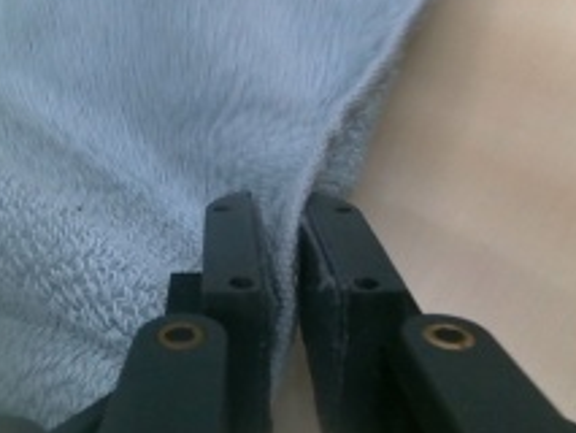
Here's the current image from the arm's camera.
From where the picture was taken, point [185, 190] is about 129 mm away.
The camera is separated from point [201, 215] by 125 mm.
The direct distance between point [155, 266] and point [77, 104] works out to 53 mm.
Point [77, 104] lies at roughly 143 mm from the camera.
